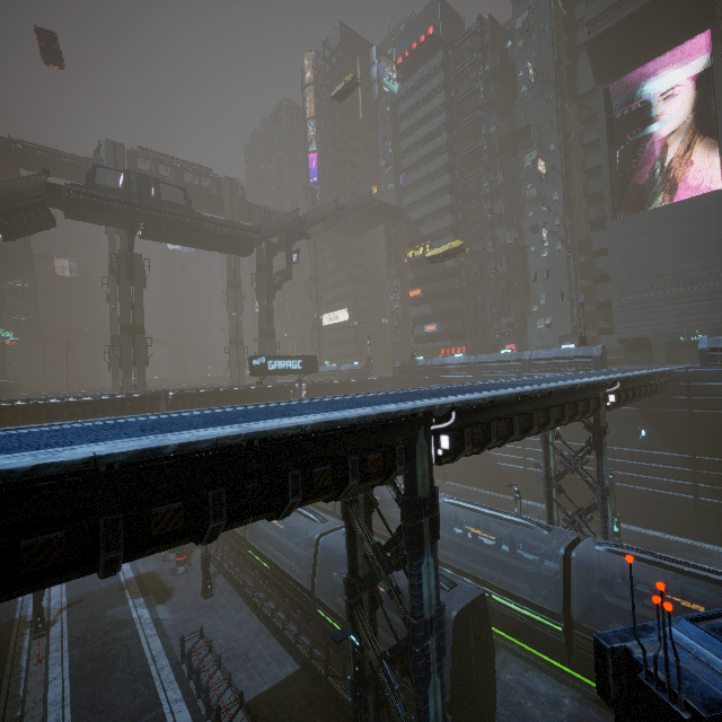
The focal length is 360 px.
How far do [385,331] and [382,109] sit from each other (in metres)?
40.3

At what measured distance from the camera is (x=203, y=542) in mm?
5711

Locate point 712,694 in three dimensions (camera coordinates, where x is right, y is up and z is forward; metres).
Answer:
(3.71, -3.52, 3.81)

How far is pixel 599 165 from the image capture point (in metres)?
41.3

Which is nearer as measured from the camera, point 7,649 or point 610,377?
point 610,377

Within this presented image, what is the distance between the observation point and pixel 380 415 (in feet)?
21.1

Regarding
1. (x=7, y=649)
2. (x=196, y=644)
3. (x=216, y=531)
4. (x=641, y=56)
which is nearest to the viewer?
(x=216, y=531)

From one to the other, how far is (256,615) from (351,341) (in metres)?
58.2

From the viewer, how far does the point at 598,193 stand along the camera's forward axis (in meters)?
41.8

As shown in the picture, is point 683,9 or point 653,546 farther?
point 683,9

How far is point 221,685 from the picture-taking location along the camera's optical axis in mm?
14031

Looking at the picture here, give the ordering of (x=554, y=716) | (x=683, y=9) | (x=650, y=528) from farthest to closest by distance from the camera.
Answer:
(x=683, y=9)
(x=650, y=528)
(x=554, y=716)

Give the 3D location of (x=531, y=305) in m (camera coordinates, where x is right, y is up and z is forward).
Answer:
(21.66, 7.08, 45.75)

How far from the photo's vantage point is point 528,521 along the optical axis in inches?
690

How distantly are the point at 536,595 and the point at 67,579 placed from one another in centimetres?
2012

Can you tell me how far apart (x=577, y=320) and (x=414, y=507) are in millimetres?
41647

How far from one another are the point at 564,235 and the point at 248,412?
46716mm

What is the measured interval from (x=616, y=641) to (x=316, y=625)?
17.5 meters

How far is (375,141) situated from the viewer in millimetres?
78562

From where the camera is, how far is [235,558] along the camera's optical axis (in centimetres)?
2433

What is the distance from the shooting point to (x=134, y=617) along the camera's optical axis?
65.1 ft

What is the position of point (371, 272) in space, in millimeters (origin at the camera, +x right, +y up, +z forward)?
(2247, 18567, 75688)

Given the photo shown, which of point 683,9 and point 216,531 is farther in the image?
point 683,9
